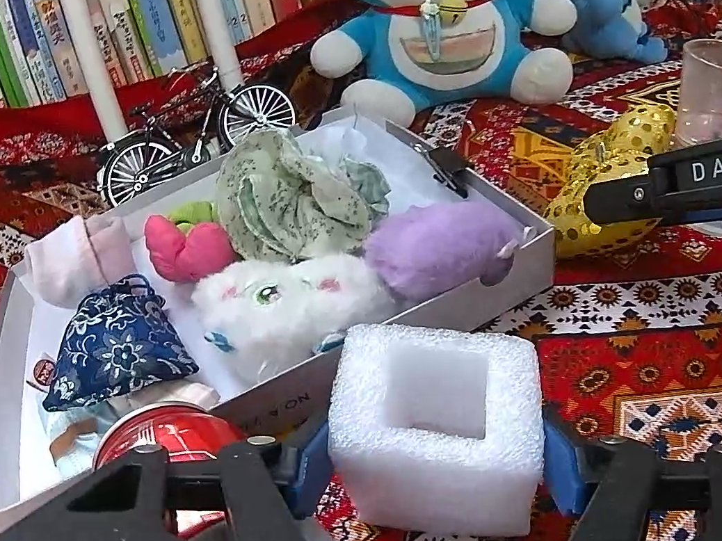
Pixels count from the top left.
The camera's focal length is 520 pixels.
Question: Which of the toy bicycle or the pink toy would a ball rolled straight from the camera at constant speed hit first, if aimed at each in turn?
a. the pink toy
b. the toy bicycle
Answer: a

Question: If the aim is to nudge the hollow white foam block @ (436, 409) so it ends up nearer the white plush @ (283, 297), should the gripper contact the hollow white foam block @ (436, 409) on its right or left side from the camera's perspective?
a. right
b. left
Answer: a

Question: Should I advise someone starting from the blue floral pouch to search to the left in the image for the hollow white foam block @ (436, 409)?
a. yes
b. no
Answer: b

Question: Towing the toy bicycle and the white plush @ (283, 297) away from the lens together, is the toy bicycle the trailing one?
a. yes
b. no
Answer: b

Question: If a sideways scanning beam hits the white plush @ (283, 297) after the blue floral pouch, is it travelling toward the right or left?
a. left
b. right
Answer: b

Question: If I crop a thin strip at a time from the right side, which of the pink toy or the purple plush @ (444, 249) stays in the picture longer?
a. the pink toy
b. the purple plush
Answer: a

